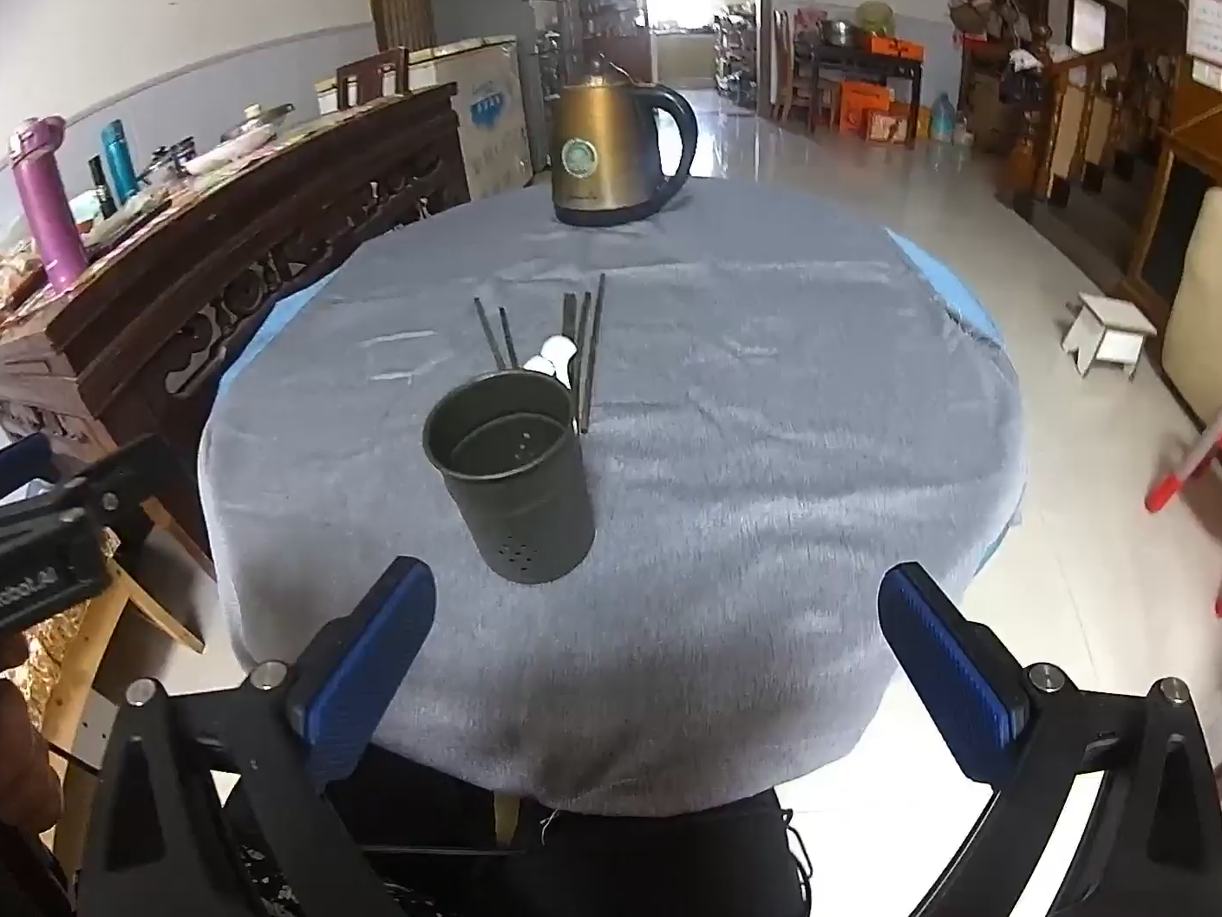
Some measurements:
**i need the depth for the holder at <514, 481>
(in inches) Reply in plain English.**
The holder at <514, 481> lies at roughly 9.3 inches from the camera.

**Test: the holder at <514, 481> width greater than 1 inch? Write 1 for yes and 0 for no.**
1

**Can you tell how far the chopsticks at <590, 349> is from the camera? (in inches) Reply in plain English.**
Looking through the camera, the chopsticks at <590, 349> are about 17.9 inches away.

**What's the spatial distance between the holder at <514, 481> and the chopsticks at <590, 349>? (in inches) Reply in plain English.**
The straight-line distance between the holder at <514, 481> and the chopsticks at <590, 349> is 9.2 inches.

